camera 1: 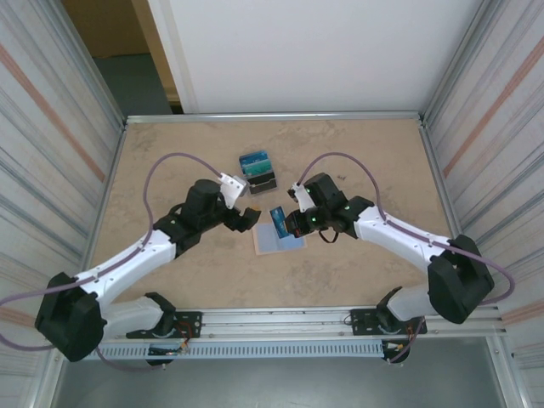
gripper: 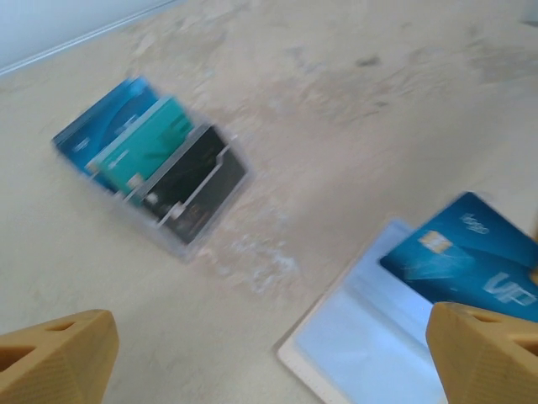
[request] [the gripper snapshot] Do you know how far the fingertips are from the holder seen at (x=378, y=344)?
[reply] 7.0 inches
